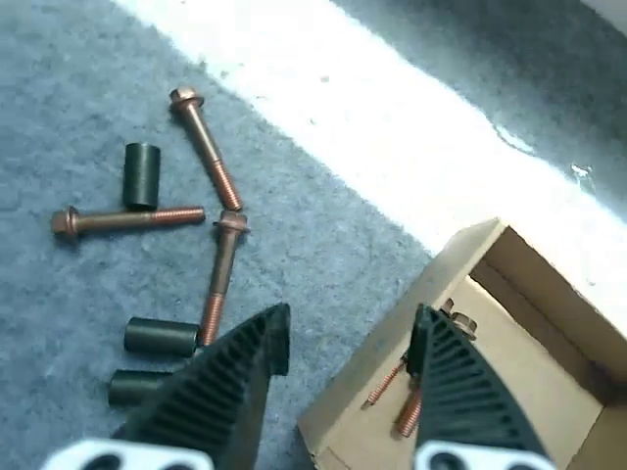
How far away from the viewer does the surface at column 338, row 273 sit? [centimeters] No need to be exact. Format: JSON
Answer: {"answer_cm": 26}
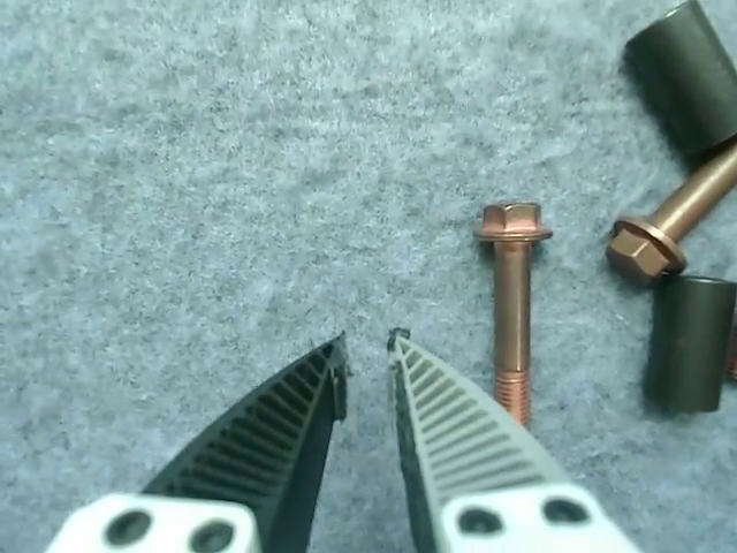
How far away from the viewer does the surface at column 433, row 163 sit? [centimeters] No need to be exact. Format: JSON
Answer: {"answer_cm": 15}
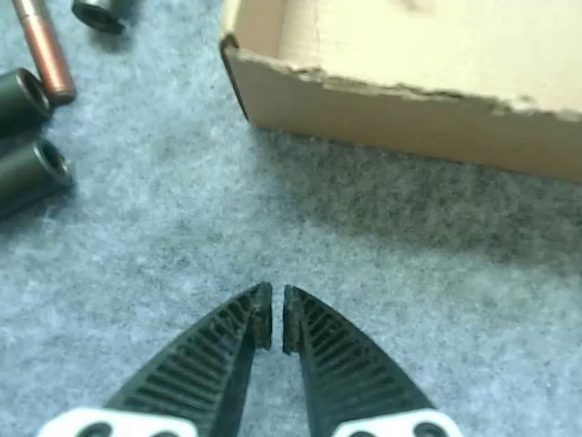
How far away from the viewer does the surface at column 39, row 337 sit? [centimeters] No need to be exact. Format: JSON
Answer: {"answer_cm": 14}
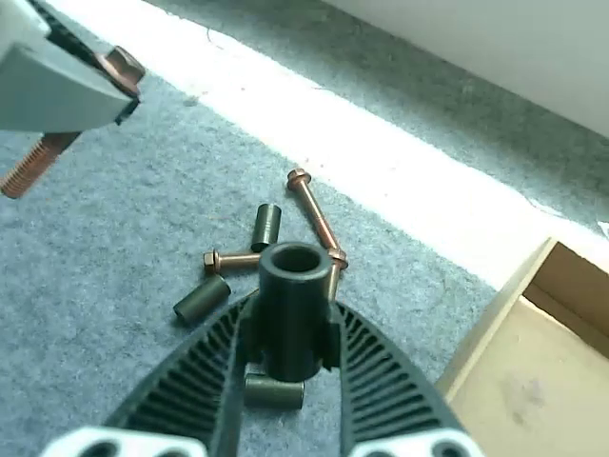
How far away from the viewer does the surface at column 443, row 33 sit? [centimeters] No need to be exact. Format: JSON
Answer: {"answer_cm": 45}
